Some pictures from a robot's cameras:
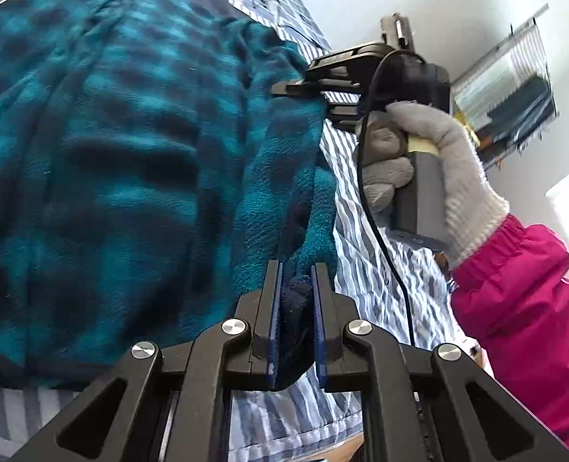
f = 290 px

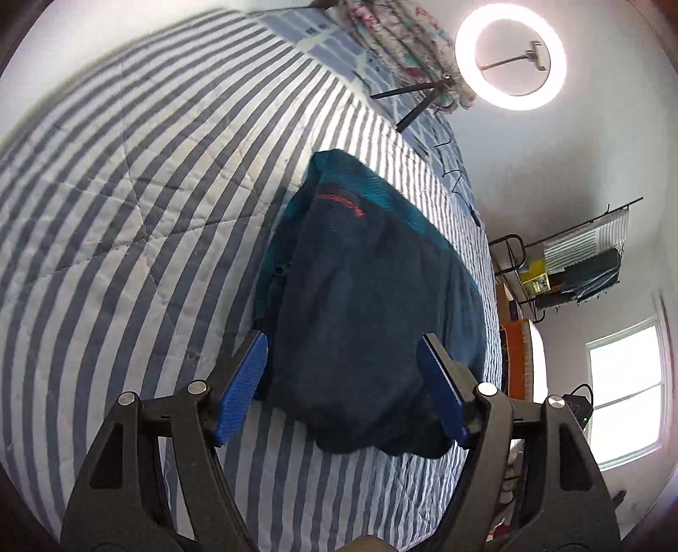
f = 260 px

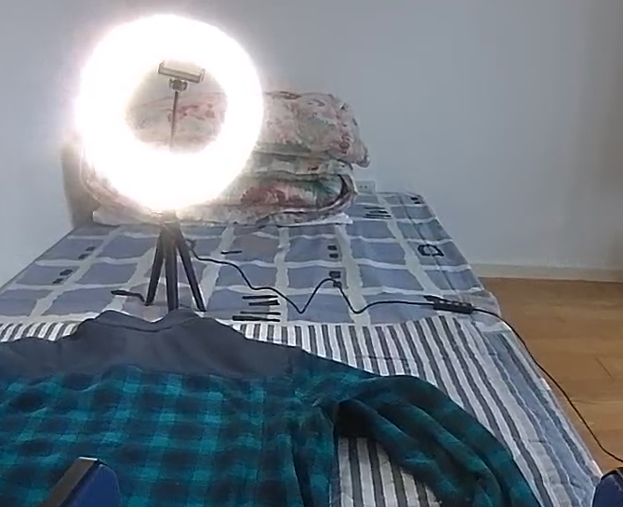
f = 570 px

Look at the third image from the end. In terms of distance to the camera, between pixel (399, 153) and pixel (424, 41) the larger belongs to pixel (424, 41).
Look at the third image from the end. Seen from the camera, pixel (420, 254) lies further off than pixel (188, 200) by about 9 inches.
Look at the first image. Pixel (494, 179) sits 102 inches from the camera.
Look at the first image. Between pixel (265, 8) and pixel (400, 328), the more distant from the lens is pixel (265, 8).
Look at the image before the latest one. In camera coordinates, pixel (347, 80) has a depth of 19 inches.
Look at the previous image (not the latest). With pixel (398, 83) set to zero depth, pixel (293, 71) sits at -20 inches.
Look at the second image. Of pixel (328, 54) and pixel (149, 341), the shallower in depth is pixel (149, 341).
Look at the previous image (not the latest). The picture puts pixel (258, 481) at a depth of 5 inches.
